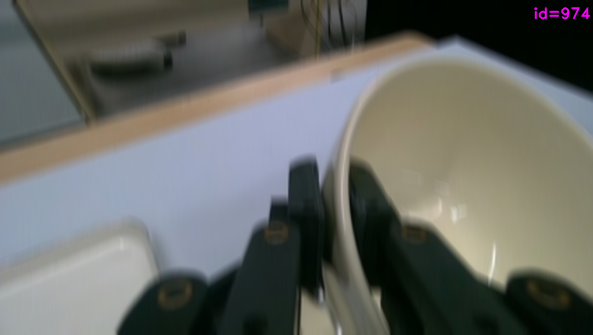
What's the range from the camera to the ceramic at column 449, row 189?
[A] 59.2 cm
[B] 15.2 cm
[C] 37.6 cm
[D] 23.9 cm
[B]
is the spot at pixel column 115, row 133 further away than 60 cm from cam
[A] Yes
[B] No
[B]
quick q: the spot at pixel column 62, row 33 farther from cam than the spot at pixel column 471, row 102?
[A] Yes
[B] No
[A]
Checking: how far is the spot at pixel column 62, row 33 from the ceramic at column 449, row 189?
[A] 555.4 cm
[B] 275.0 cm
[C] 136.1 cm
[C]
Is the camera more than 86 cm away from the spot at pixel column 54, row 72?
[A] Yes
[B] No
[A]
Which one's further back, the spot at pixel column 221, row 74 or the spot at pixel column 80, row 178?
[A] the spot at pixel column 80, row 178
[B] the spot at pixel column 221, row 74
[B]
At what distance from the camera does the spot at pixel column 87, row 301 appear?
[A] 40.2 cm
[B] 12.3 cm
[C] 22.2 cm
[C]
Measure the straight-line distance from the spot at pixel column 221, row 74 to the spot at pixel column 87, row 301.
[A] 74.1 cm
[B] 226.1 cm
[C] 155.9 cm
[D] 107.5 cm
[C]
